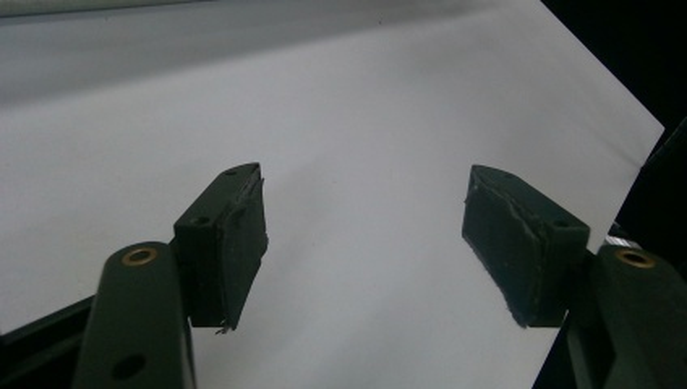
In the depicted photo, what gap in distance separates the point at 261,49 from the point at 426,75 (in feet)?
0.43

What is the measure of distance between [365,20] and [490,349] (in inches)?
9.59

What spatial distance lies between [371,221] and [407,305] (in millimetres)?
46

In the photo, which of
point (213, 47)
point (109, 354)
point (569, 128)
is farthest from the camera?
point (569, 128)

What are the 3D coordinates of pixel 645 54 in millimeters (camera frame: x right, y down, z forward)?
(470, -219, 544)

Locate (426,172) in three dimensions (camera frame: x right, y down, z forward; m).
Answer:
(0.053, -0.014, 0.224)

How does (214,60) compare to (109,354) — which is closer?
(109,354)

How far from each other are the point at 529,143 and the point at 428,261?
0.567 ft

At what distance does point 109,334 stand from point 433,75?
0.910 ft

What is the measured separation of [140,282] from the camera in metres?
0.07

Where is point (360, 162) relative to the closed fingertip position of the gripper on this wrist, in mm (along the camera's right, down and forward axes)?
(5, -14, 95)

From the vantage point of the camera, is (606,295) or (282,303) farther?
(282,303)

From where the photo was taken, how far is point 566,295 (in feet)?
0.25

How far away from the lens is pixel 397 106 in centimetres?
24.2

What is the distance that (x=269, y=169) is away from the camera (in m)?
0.17

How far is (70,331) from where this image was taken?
6.3 cm

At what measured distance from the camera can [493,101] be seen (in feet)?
1.00

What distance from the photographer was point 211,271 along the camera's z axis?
73 millimetres

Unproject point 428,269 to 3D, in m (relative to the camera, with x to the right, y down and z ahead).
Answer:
(0.045, 0.040, 0.188)

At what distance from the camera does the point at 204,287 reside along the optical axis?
0.07m

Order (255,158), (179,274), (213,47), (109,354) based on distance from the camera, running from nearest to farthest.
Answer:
(109,354) < (179,274) < (255,158) < (213,47)

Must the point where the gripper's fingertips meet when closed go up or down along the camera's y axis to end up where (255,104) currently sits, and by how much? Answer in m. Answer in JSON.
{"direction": "up", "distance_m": 0.044}

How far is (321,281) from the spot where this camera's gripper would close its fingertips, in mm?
69

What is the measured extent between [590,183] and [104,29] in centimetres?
37.3

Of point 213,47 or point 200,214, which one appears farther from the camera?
point 213,47

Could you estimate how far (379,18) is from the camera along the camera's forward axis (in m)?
0.28

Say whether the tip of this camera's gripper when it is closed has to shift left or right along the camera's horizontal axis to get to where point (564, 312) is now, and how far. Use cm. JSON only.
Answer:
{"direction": "right", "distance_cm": 4.5}
